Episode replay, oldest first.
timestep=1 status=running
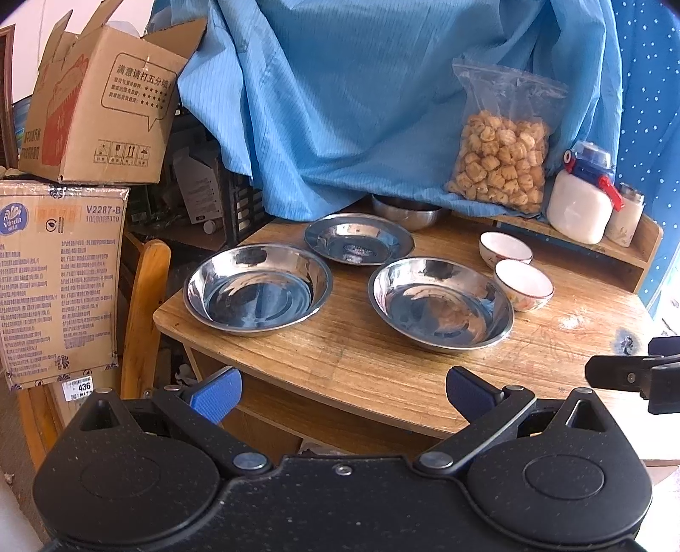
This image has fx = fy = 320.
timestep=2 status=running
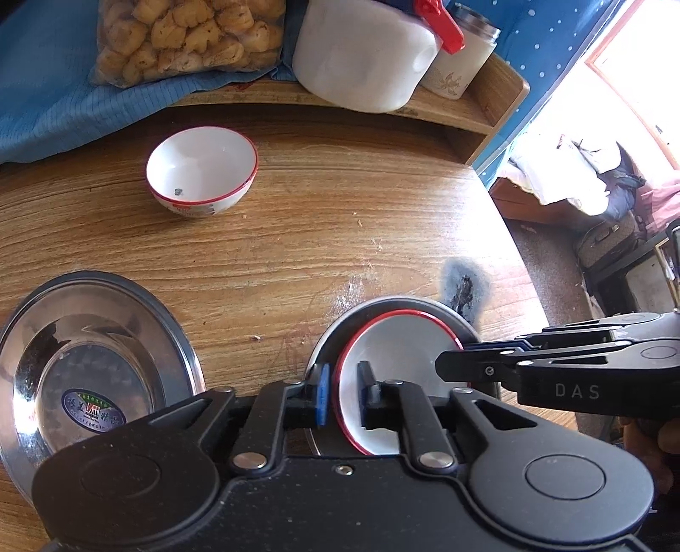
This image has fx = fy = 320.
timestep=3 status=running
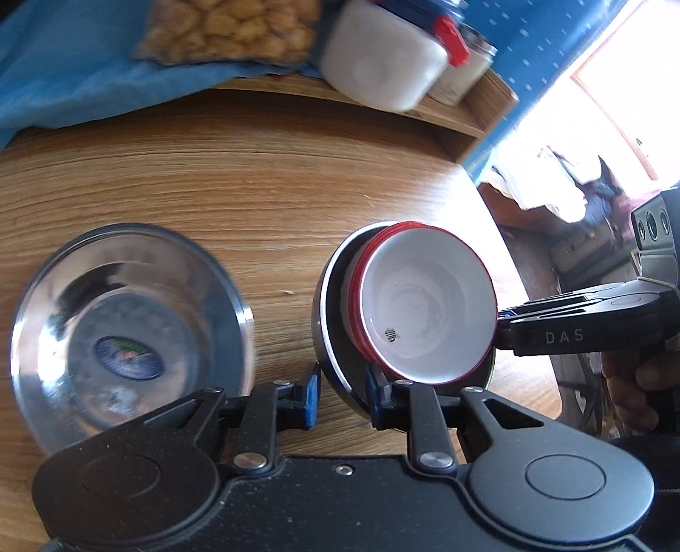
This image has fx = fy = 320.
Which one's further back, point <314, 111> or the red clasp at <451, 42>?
point <314, 111>

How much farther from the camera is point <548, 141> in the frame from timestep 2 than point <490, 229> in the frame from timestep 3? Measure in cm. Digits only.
90.0

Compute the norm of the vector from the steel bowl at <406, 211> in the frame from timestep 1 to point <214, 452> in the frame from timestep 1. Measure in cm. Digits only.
47.9

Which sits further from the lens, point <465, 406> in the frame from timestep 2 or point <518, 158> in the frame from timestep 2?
point <518, 158> in the frame from timestep 2

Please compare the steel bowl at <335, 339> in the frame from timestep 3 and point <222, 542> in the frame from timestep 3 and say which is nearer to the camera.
point <222, 542> in the frame from timestep 3

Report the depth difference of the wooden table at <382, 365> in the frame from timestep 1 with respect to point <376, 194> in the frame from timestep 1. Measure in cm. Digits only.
-22.7

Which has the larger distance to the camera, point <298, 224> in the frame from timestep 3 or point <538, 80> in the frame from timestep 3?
point <538, 80> in the frame from timestep 3

